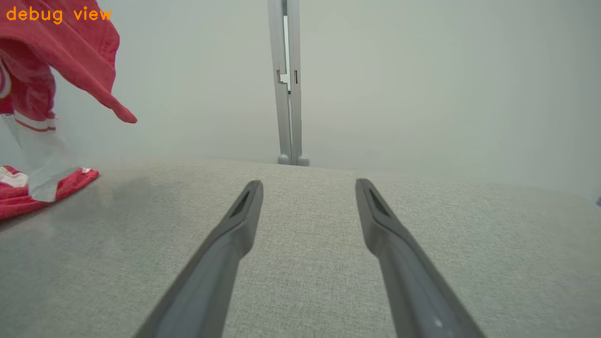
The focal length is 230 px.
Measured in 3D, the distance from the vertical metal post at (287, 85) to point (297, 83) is 0.032 m.
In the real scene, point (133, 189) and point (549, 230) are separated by 0.582 m, point to point.
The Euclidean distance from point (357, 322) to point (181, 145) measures 0.850 m.
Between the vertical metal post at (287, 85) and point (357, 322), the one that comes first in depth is point (357, 322).
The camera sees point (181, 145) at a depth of 0.851 m.
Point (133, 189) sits 0.364 m from the camera.
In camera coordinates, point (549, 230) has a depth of 0.270 m.
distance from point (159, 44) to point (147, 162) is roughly 0.451 m
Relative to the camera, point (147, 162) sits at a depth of 0.456 m.
